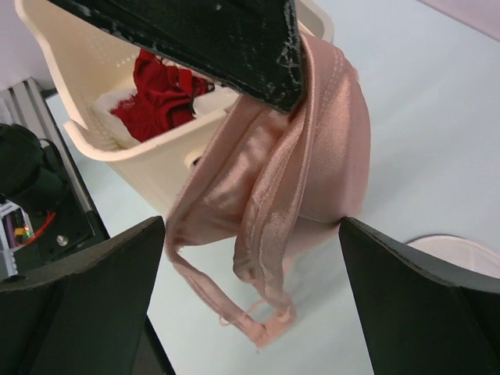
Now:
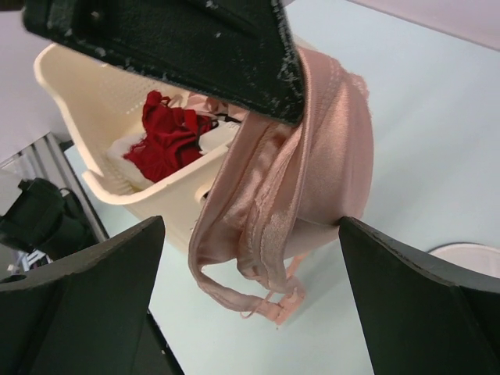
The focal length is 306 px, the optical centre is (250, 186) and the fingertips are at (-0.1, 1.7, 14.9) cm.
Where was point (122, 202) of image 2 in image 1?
[106, 159]
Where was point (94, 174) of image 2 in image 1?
[78, 125]
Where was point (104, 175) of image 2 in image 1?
[88, 128]
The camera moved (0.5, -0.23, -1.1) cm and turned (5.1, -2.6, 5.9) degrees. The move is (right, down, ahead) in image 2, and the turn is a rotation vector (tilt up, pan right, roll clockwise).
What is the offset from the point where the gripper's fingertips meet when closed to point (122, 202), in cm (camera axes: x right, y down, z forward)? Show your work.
Same point in image 1: (106, 159)
Lens distortion: small
Corrected for the turn = (106, 159) rotated by (-5.1, 2.6, -5.9) degrees = (122, 200)
Parallax in y = 200 − 202 = -2 px, too small to triangulate
Depth by eye ≈ 25.2 cm
Right of the camera = (x − centre x) × depth / focal length = (122 − 250) × 25.2 / 306 = -10.5 cm
Down from the camera = (y − centre y) × depth / focal length = (202 − 186) × 25.2 / 306 = 1.3 cm
From the fingertips = (right, down, depth) − fingertips = (-10.5, 1.3, 25.2) − (-0.1, 1.7, 14.9) = (-10.4, -0.4, 10.3) cm
Between the fingers? no
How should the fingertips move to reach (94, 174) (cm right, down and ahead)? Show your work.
Same point in image 1: (78, 125)
Lens distortion: small
Corrected for the turn = (78, 125) rotated by (-5.1, 2.6, -5.9) degrees = (94, 171)
Parallax in y = 171 − 174 = -3 px, too small to triangulate
Depth by eye ≈ 28.6 cm
Right of the camera = (x − centre x) × depth / focal length = (94 − 250) × 28.6 / 306 = -14.6 cm
Down from the camera = (y − centre y) × depth / focal length = (174 − 186) × 28.6 / 306 = -1.1 cm
From the fingertips = (right, down, depth) − fingertips = (-14.6, -1.1, 28.6) − (-0.1, 1.7, 14.9) = (-14.5, -2.8, 13.7) cm
Between the fingers? no
